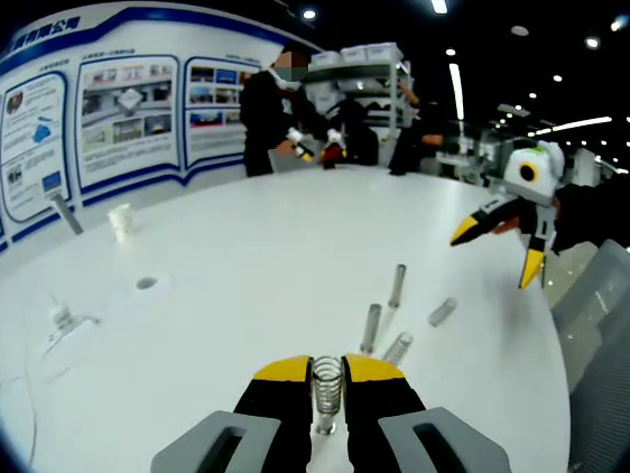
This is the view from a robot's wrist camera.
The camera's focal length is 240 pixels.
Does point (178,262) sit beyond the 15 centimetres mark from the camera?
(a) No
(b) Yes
b
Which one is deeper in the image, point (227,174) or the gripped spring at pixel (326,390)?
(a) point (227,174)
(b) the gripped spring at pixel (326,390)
a
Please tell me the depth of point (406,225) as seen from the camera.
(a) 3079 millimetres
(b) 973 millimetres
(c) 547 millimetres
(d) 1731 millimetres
c
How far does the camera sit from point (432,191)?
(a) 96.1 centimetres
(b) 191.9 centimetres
a
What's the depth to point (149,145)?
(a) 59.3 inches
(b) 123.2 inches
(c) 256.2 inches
a
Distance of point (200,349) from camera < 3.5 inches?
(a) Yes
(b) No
b
